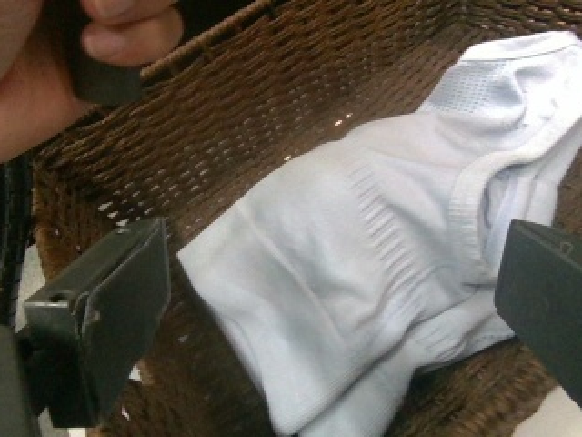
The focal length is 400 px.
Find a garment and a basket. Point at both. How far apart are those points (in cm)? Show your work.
Garment: at (353, 250), depth: about 20.5 cm
Basket: at (310, 68), depth: about 31.8 cm
Difference in the image plane: about 13.9 cm
Depth difference = 31.8 - 20.5 = 11.3 cm
Total distance = sqrt(difference in the image plane^2 + depth difference^2) = sqrt(13.9^2 + 11.3^2) = 17.9 cm
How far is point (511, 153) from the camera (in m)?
0.229
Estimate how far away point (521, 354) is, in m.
0.205
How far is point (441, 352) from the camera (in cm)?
19.5
